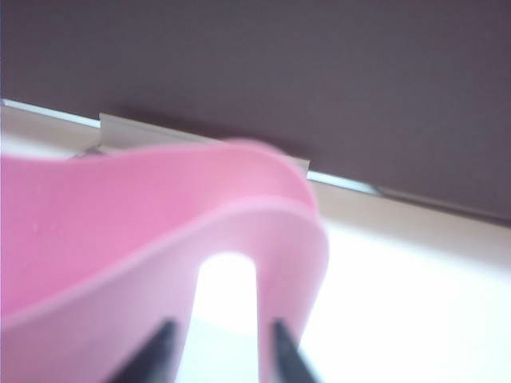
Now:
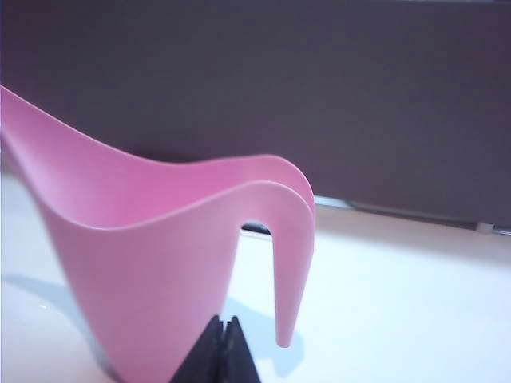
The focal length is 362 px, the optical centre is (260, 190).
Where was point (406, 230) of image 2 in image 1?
[444, 228]
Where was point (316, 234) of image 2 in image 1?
[331, 227]
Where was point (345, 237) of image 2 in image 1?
[367, 234]
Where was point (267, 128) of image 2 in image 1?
[280, 91]
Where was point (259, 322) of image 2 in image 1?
[244, 354]
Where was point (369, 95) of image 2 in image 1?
[417, 52]
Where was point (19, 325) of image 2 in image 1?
out of view
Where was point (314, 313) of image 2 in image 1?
[318, 345]
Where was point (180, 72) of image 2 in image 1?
[174, 12]
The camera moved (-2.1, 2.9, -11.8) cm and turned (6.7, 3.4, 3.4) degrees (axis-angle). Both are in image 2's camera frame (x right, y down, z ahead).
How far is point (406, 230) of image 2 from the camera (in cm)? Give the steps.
Same point in image 1: (444, 228)
Lens distortion: small
With the camera's turn undone = (444, 228) rotated by (-6.7, -3.4, -3.4) degrees = (424, 259)
Disparity in y = 259 - 230 = 29 px
Pixels from centre = 259 - 190 = 69 px
Depth = (focal length * move down - pixels from centre * move ahead) / disparity = (362 * 2.9 - 69 * (-11.8)) / 29 = (1049.8 - (-814.2)) / 29 = 1864 / 29 = 64.3 cm
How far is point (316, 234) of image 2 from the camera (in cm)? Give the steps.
Same point in image 1: (331, 227)
Lens distortion: small
With the camera's turn undone = (331, 227) rotated by (-6.7, -3.4, -3.4) degrees = (313, 266)
Disparity in y = 266 - 234 = 32 px
Pixels from centre = 266 - 190 = 76 px
Depth = (focal length * move down - pixels from centre * move ahead) / disparity = (362 * 2.9 - 76 * (-11.8)) / 32 = (1049.8 - (-896.8)) / 32 = 1946.6 / 32 = 60.8 cm
